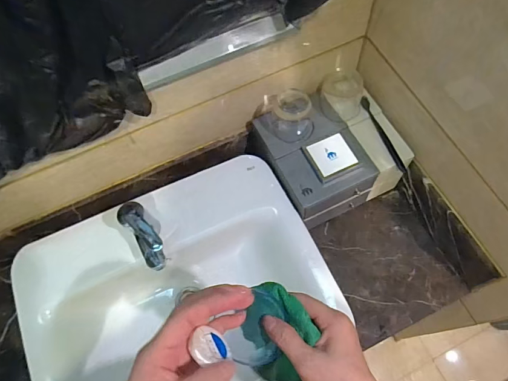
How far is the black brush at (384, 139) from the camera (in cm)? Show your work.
Opposite edges: (361, 97), (406, 175)
True size parallel to the image plane: about 18.2 cm
Size in the image = sqrt((406 - 361)^2 + (175 - 97)^2) = 90 px
Focal length: about 350 px
Distance from the camera = focal length * true size / size in the image = 350 * 18.2 / 90 = 70.8 cm
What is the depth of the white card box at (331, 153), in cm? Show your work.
Opposite edges: (313, 163), (349, 147)
True size parallel to the image plane: about 7.8 cm
Size in the image = sqrt((349 - 313)^2 + (163 - 147)^2) = 39 px
Distance from the camera = focal length * true size / size in the image = 350 * 7.8 / 39 = 70.0 cm
